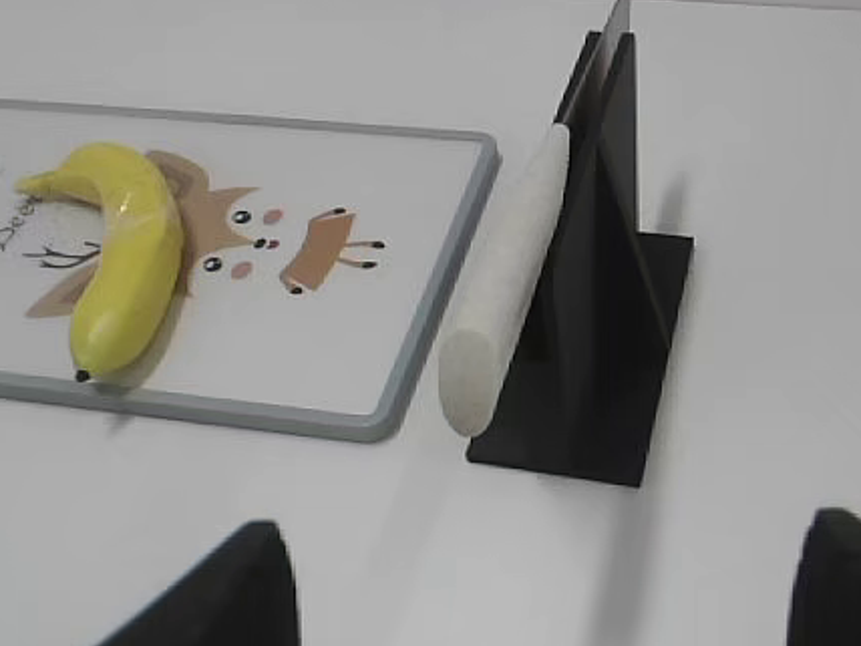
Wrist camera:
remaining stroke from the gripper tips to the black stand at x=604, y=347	31.0 centimeters.
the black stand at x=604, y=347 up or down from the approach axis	Down.
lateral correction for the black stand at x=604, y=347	Right.
